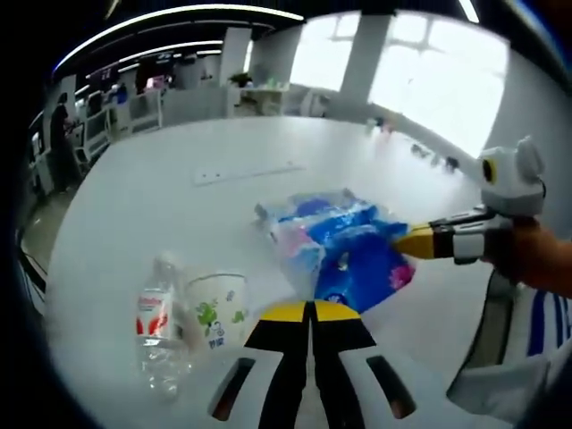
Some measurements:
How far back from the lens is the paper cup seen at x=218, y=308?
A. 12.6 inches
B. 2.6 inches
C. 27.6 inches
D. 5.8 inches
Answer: D
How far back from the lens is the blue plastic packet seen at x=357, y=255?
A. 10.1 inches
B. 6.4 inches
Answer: B
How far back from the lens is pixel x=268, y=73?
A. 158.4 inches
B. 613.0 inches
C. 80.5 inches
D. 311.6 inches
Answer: A
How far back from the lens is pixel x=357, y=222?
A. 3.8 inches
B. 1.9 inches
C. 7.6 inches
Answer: C
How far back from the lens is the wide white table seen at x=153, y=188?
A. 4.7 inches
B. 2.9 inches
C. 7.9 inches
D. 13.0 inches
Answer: D
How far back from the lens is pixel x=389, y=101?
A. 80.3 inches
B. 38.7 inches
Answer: A
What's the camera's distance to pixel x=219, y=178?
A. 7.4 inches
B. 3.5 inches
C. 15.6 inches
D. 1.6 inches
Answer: C
